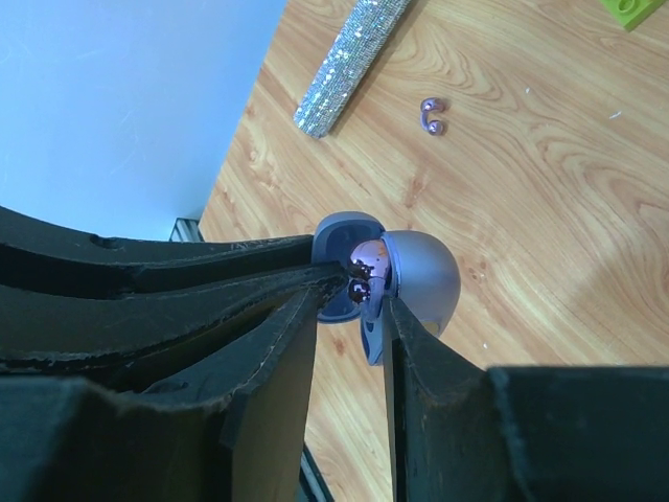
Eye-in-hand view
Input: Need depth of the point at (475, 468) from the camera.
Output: Maybe 0.041 m.
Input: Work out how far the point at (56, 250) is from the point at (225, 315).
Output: Close to 0.045 m.
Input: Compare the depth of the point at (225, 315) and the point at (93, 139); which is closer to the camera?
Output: The point at (225, 315).
